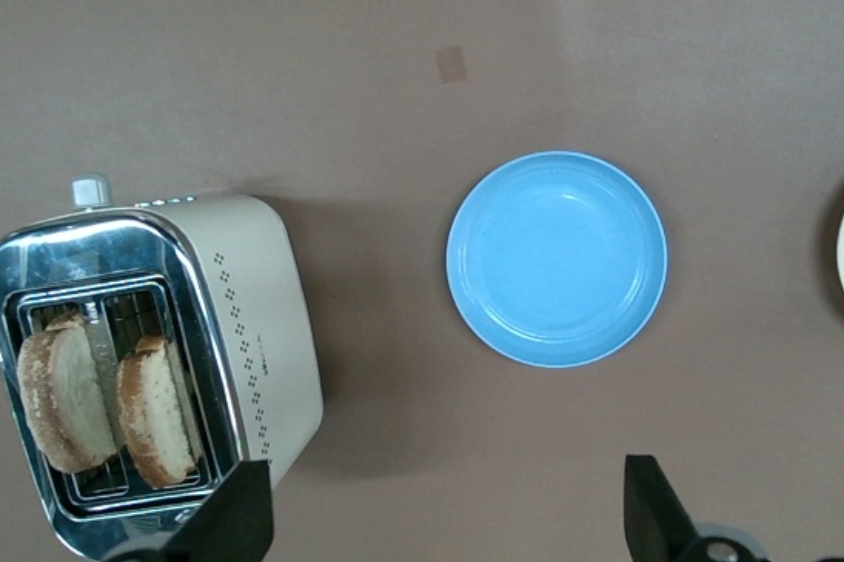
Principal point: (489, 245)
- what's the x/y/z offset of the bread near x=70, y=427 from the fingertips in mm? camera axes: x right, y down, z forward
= -254, 52, 207
